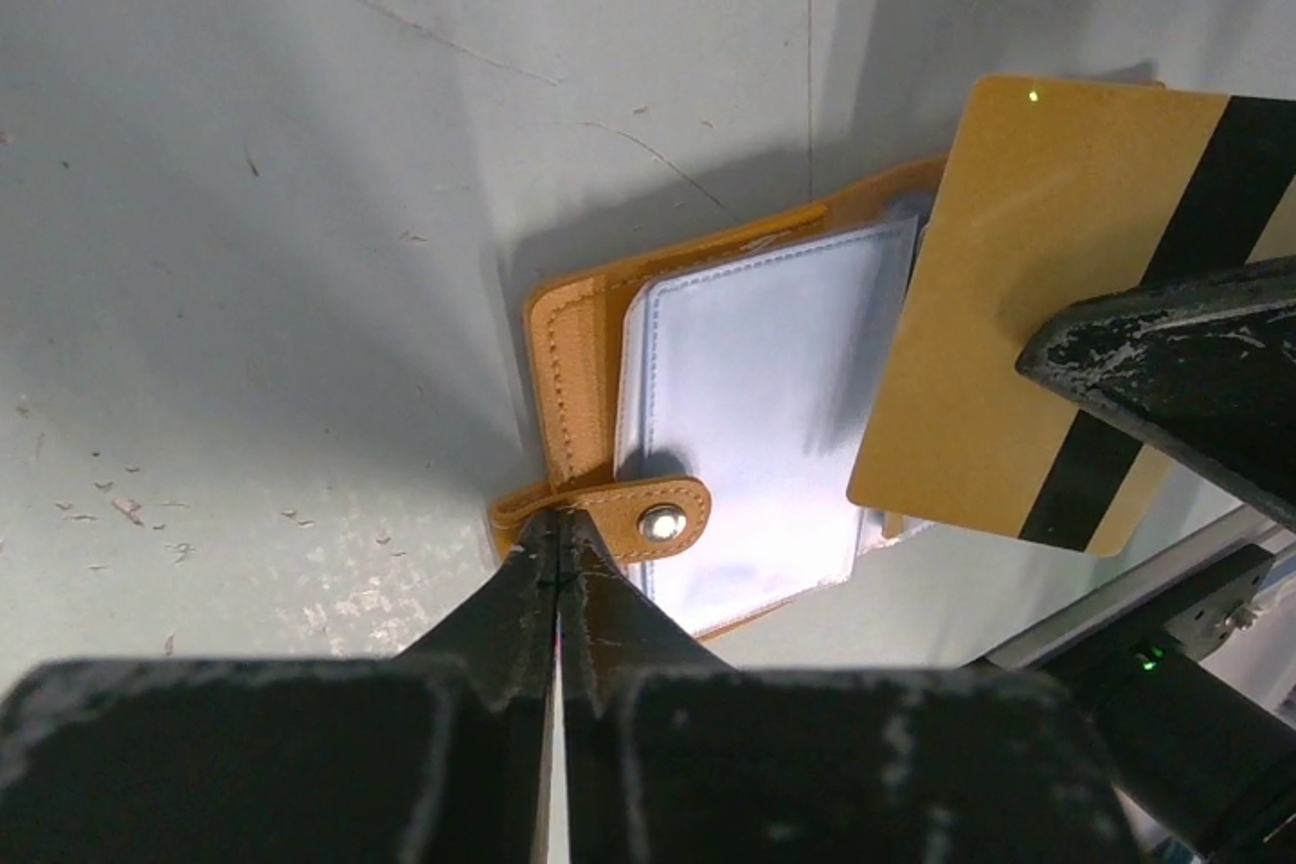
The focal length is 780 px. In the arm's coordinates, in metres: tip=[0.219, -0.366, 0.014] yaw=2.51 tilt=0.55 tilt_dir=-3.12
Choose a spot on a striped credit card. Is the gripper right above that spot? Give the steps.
Striped credit card: at (1120, 184)
Where the gripper would land: (543, 511)
Offset right in the image ≈ 0.085 m
Offset up in the image ≈ 0.063 m
Image right, in the arm's axes = (cos(yaw), sin(yaw)) = (cos(2.51), sin(2.51)) = (-0.807, 0.590)
Image up, in the arm's axes = (-sin(yaw), cos(yaw)) = (-0.590, -0.807)
Move = offset right × image right + offset up × image up = 0.085 × (-0.807, 0.590) + 0.063 × (-0.590, -0.807) = (-0.106, -0.001) m
Goal = tip + move = (0.219, -0.366) + (-0.106, -0.001) = (0.113, -0.367) m
Distance to move = √((-0.106)² + (-0.001)²) = 0.106 m
Lined up (within 0.02 m)? 0.106 ≥ 0.02, so no
